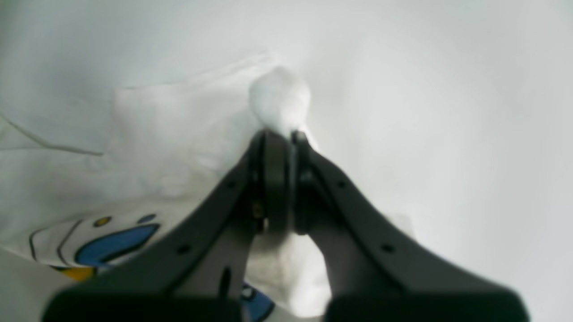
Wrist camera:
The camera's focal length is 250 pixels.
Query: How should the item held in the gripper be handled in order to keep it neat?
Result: Lift it slowly and smooth out creases
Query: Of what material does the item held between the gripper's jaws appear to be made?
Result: Soft fabric
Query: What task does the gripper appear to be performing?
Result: Picking up or manipulating fabric
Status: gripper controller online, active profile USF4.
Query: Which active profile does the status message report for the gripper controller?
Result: The status message reports that the active profile is USF4.
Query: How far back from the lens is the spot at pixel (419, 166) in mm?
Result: 225 mm
